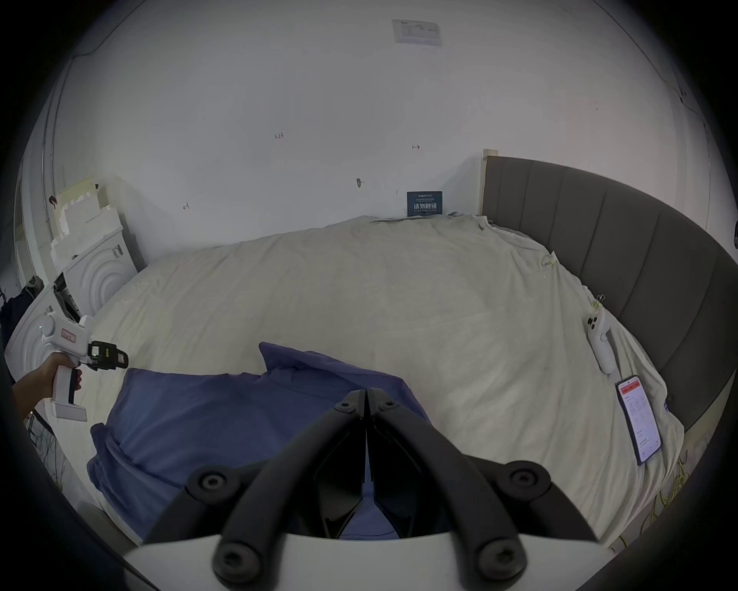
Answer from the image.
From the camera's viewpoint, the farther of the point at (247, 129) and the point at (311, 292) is the point at (247, 129).
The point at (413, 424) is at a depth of 0.068 m.
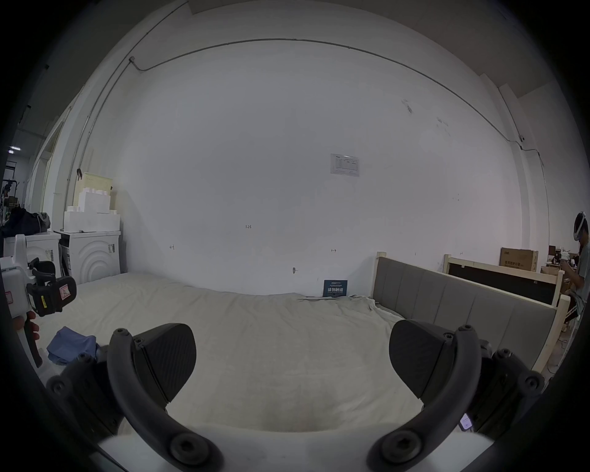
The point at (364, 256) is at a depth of 1.230 m.
